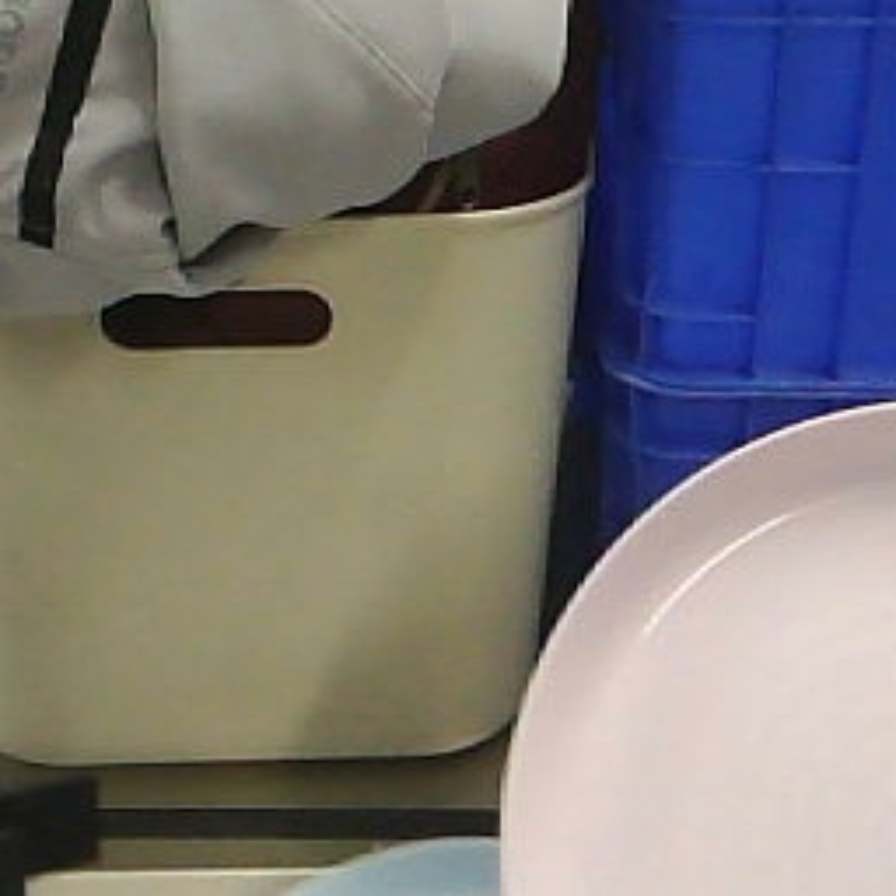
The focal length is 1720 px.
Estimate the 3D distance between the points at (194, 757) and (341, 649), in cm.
7.5
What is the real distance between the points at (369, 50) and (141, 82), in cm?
6.3
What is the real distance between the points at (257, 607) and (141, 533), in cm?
5.1
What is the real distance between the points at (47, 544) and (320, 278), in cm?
14.1
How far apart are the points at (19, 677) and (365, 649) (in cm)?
12.9
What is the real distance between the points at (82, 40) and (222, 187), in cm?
5.3
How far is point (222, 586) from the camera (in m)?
0.620
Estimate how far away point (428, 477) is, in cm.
60.5
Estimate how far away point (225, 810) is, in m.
0.665
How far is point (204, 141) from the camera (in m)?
0.455
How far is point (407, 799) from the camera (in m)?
0.666
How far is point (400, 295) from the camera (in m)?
0.573
